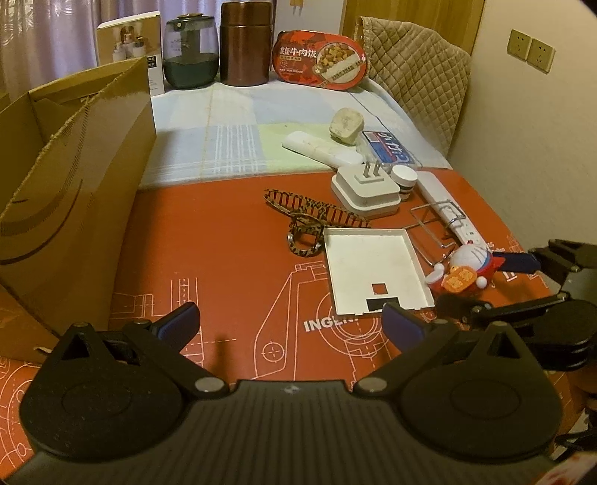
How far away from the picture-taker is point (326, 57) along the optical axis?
0.50 metres

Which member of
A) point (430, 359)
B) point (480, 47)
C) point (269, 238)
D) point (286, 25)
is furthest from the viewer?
point (286, 25)

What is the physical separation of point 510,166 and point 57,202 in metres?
0.98

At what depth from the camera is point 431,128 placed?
747 millimetres

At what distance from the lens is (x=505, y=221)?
0.70m

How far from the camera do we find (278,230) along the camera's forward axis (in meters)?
0.26

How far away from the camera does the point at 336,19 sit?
561 millimetres

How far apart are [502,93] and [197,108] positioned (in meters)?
0.86

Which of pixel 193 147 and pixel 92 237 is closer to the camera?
pixel 92 237

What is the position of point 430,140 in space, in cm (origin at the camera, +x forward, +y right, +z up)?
(77.4, 44.2, 31.0)

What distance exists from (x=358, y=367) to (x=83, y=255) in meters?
0.20

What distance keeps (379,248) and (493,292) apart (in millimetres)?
132

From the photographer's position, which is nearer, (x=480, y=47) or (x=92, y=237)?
(x=92, y=237)

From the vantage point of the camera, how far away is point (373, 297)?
0.21 m

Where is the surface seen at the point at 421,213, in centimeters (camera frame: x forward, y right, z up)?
(29.2, 14.7, 2.7)

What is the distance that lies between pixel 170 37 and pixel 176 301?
20.17 inches

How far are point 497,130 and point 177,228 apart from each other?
3.028 ft

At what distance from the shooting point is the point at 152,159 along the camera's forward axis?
0.32 meters

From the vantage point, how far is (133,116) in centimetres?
24.7

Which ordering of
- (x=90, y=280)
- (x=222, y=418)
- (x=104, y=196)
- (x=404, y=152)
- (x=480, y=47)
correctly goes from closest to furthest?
(x=222, y=418)
(x=90, y=280)
(x=104, y=196)
(x=404, y=152)
(x=480, y=47)

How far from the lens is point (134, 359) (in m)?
0.08

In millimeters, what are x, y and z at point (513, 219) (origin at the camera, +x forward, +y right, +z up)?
(671, 696, 54)

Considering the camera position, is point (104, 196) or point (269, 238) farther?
point (269, 238)
